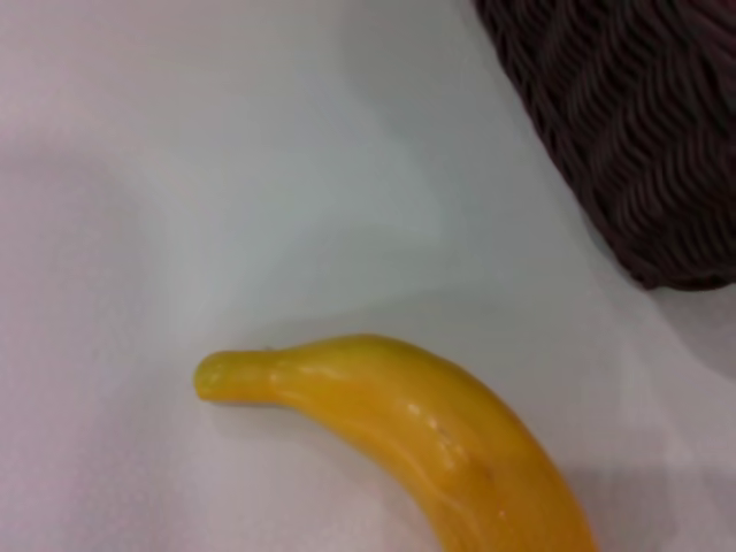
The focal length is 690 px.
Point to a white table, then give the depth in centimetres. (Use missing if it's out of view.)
(173, 173), 25.3 cm
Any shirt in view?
No.
